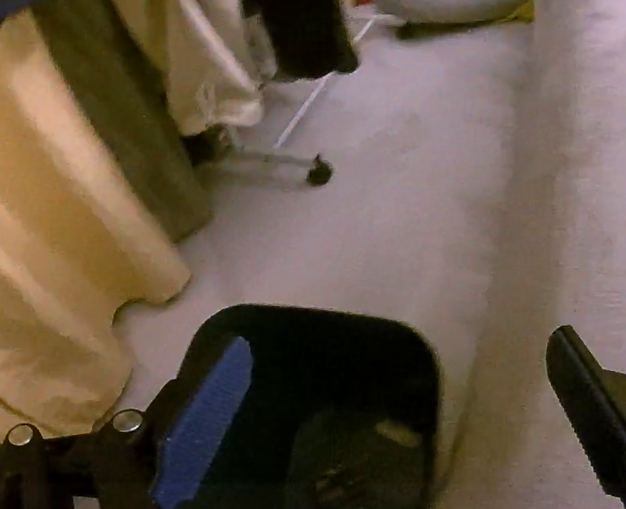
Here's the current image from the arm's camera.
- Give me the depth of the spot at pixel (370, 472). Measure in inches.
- About 19.0 inches.
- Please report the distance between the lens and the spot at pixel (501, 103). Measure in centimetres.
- About 85.3 centimetres.
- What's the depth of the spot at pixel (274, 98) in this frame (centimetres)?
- About 102.5 centimetres.
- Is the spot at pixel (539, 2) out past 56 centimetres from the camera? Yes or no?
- Yes.
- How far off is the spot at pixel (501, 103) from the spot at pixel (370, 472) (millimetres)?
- About 815 millimetres.
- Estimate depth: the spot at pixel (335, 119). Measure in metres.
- About 0.949 metres.
